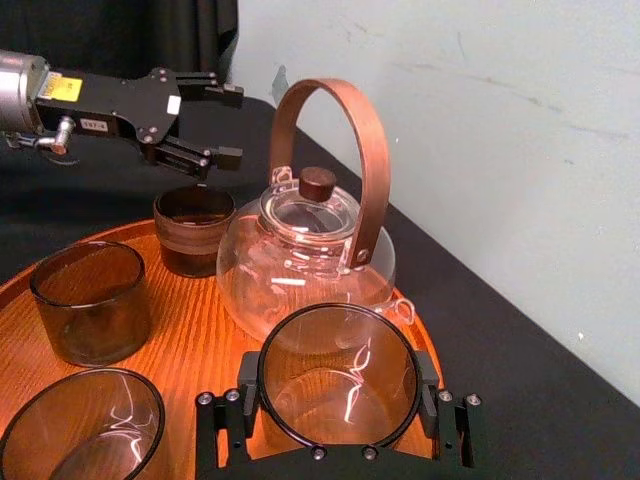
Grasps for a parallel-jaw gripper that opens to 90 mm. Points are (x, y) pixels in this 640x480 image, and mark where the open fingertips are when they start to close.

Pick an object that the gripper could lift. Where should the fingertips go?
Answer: [[21, 323], [163, 288]]

